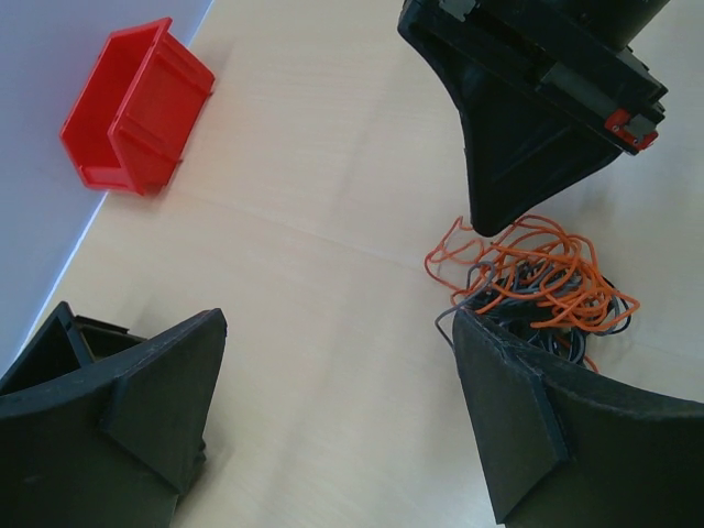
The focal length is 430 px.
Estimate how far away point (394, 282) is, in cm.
29.7
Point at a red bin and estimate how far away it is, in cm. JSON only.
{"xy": [125, 131], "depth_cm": 41.7}
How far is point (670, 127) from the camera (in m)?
0.243
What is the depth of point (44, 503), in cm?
6.6
